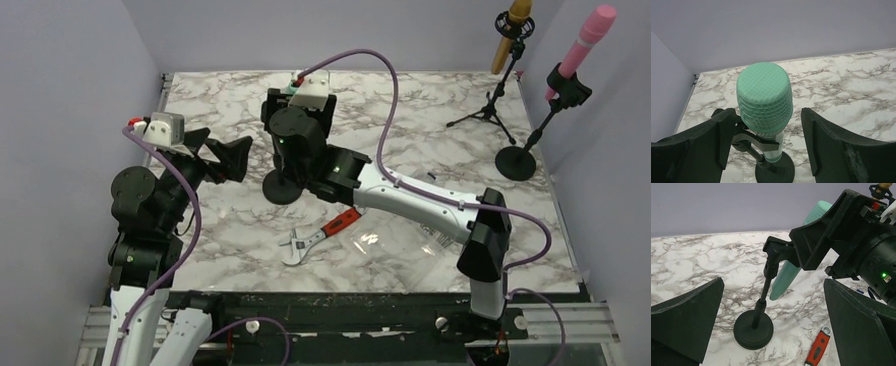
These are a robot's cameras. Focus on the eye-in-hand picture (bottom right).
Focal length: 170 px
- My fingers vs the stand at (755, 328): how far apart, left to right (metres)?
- 0.07 m to the left, more or less.
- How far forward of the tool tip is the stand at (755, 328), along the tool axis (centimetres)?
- Still 8 cm.
